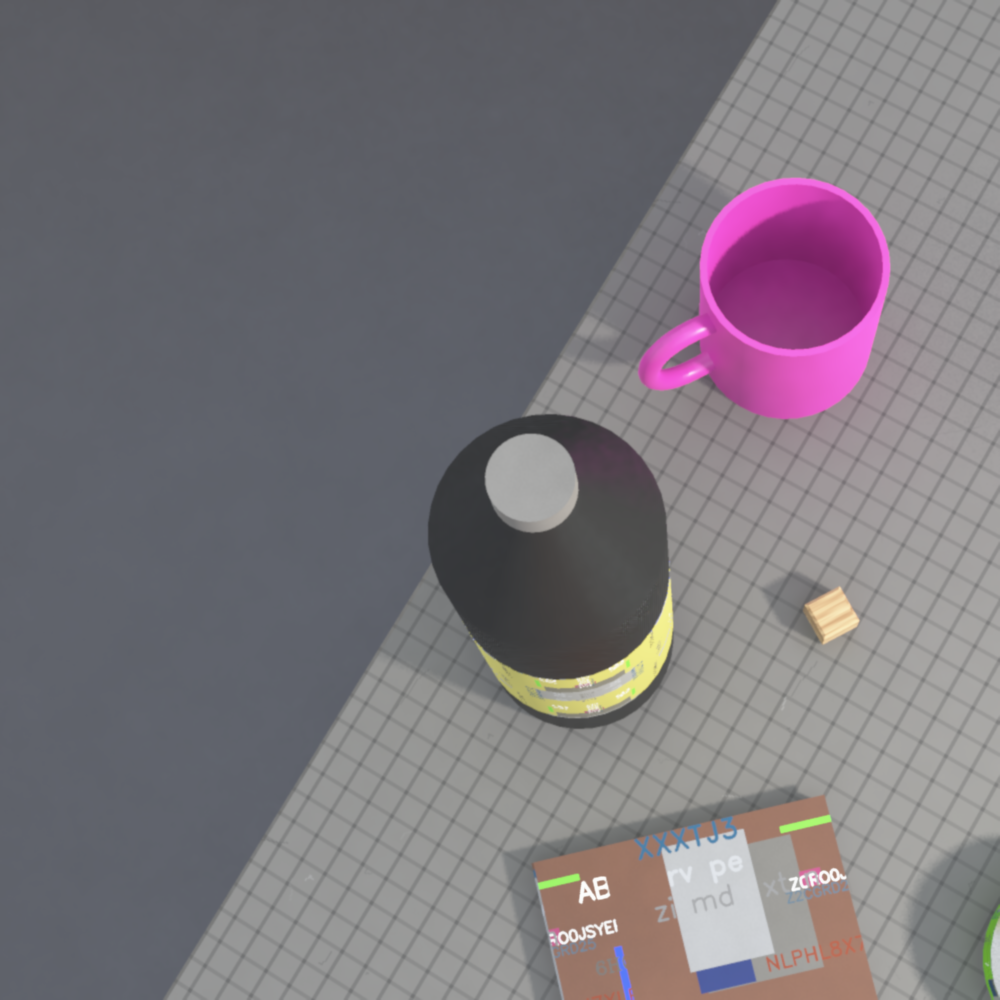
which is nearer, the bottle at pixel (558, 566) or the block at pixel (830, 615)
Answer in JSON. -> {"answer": "bottle"}
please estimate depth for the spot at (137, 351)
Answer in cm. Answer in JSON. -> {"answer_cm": 195.4}
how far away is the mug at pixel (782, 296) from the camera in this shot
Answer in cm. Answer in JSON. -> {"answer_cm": 102.1}
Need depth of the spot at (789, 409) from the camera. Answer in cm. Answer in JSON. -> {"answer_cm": 99.5}
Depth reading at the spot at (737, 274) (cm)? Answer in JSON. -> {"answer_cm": 102.5}
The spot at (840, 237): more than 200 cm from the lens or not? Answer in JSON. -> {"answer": false}
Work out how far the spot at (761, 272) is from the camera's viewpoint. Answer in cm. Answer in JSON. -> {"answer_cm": 102.5}
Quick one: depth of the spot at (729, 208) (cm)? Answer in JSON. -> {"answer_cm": 93.1}
